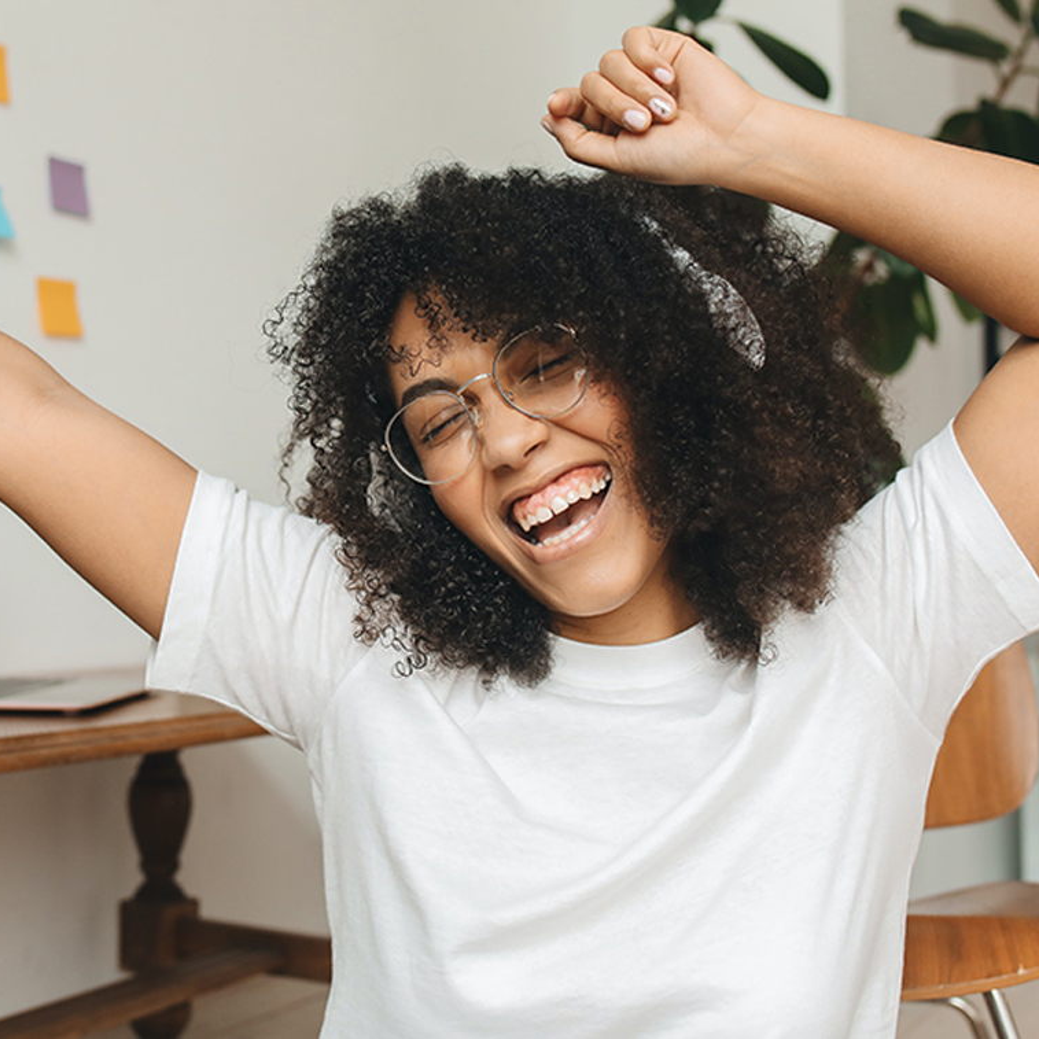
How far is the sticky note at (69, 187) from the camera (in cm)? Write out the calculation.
Edges: (66, 160), (71, 216)
True span ~ 9.0 cm
Apparent span = sqrt((71 - 66)**2 + (216 - 160)**2) = 56 px
Focal length ~ 1310 px
Distance = focal length * true span / apparent span = 1310 * 9.0 / 56 = 210.5 cm
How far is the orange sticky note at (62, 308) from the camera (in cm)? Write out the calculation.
Edges: (54, 278), (63, 339)
True span ~ 9.7 cm
Apparent span = sqrt((63 - 54)**2 + (339 - 278)**2) = 62 px
Distance = focal length * true span / apparent span = 1310 * 9.7 / 62 = 205.0 cm
